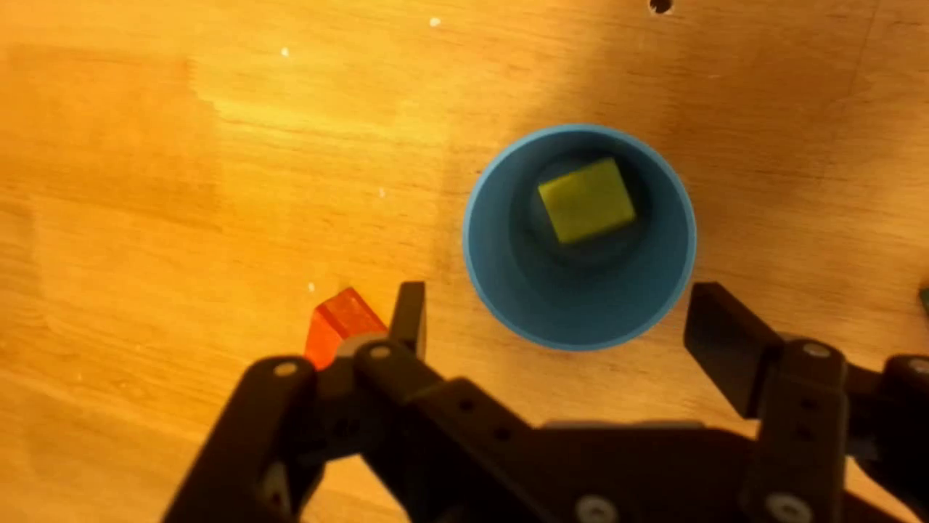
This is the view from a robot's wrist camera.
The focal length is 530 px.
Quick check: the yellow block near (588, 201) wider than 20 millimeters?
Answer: Yes
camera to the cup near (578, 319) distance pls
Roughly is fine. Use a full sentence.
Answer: The range from the camera to the cup near (578, 319) is 213 millimeters.
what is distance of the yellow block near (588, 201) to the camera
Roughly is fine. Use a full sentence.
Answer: The camera's distance to the yellow block near (588, 201) comes out to 243 millimeters.
